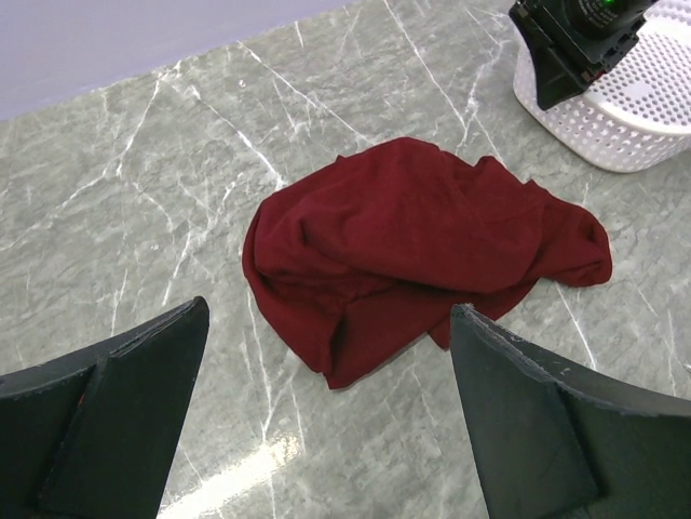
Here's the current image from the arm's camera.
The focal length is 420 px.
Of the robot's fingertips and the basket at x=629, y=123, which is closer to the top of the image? the basket at x=629, y=123
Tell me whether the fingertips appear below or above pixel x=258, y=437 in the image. above
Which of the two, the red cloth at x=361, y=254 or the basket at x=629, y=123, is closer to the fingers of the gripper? the red cloth
